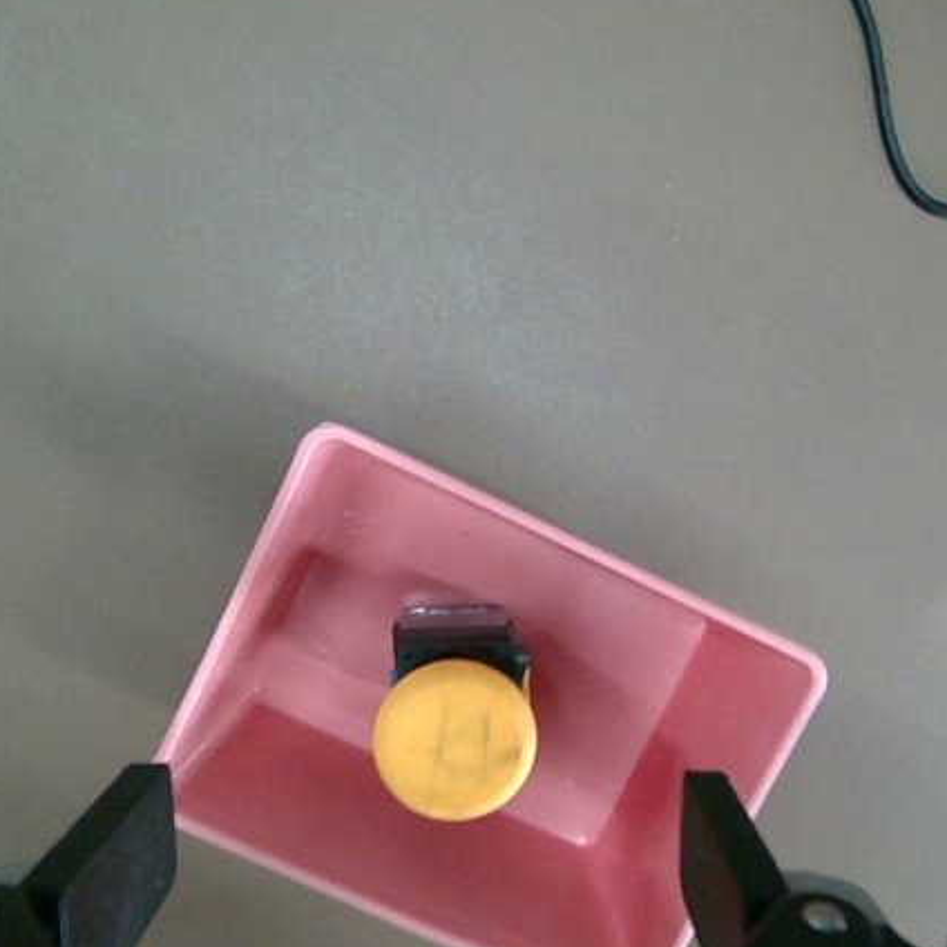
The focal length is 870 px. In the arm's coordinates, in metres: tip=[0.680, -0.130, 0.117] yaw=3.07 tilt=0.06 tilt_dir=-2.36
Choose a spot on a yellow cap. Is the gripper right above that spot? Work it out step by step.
Yellow cap: at (454, 747)
Going straight down, the gripper lands at: (437, 720)
Gap right in the image: about 0.003 m
Gap up in the image: about -0.007 m
Image right, in the arm's axes = (cos(yaw), sin(yaw)) = (cos(3.07), sin(3.07)) = (-0.997, 0.072)
Image up, in the arm's axes = (-sin(yaw), cos(yaw)) = (-0.072, -0.997)
Move = gap right * image right + gap up * image up = 0.003 * (-0.997, 0.072) + (-0.007) * (-0.072, -0.997) = (-0.002, 0.007) m
Goal = tip + move = (0.680, -0.130) + (-0.002, 0.007) = (0.678, -0.123) m
Distance to move = sqrt((-0.002)^2 + 0.007^2) = 0.007 m
Lined up (within 0.02 m)? 0.007 < 0.02, so yes
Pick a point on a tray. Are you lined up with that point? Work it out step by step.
Tray: at (735, 695)
Going straight down, the gripper lands at: (437, 720)
Gap right in the image: about 0.086 m
Gap up in the image: about -0.011 m (measured in the arm's xy plane; from this camera angle, the point appears above the landing spot)
Image right, in the arm's axes = (cos(yaw), sin(yaw)) = (cos(3.07), sin(3.07)) = (-0.997, 0.072)
Image up, in the arm's axes = (-sin(yaw), cos(yaw)) = (-0.072, -0.997)
Move = gap right * image right + gap up * image up = 0.086 * (-0.997, 0.072) + (-0.011) * (-0.072, -0.997) = (-0.085, 0.017) m
Goal = tip + move = (0.680, -0.130) + (-0.085, 0.017) = (0.595, -0.113) m
Distance to move = sqrt((-0.085)^2 + 0.017^2) = 0.087 m
Lined up (within 0.02 m)? 0.087 >= 0.02, so no
